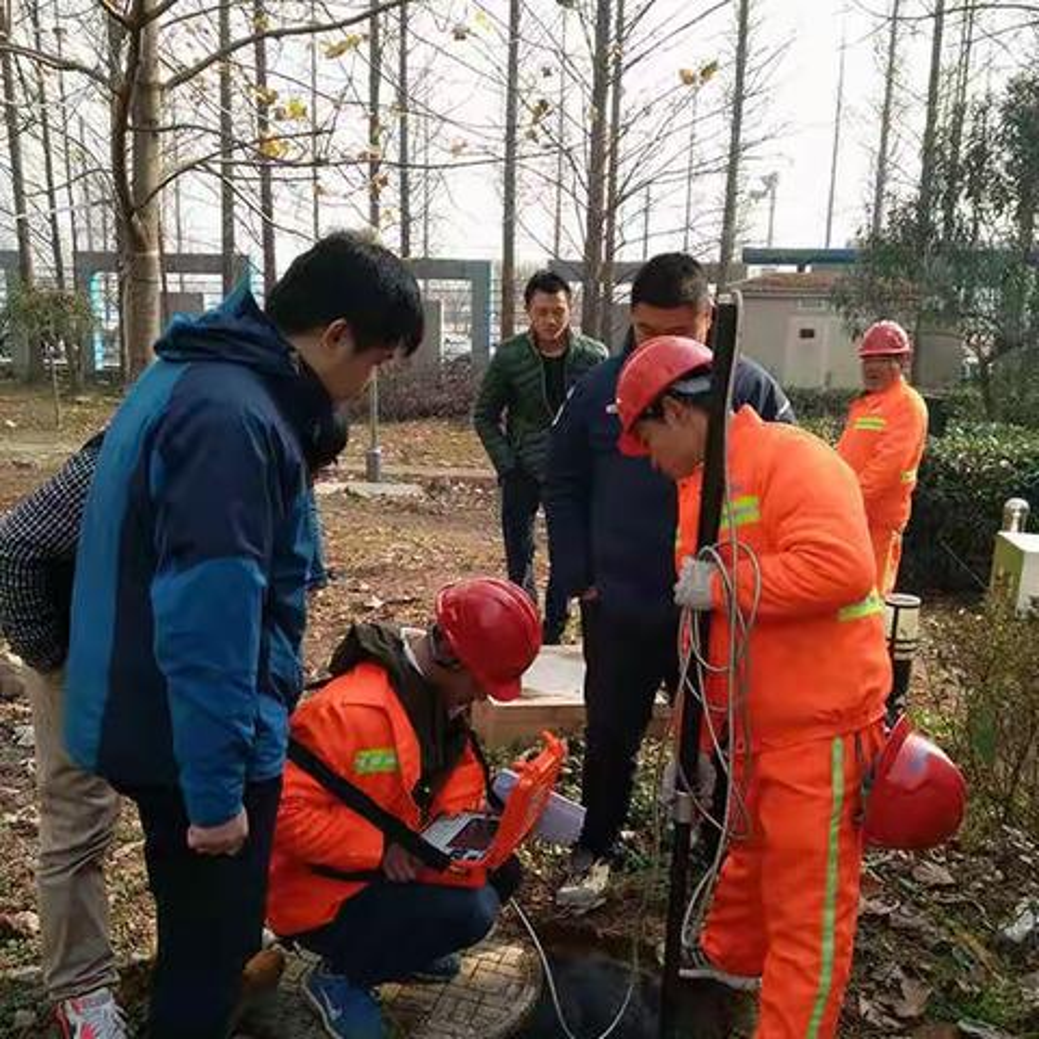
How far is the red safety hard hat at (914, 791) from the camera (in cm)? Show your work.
Edges: (903, 716), (903, 850)
Actual size ~ 28.4 cm
Size in the image = 850 - 716 = 134 px
Focal length ~ 1050 px
Distance = focal length * actual size / size in the image = 1050 * 28.4 / 134 = 222.5 cm
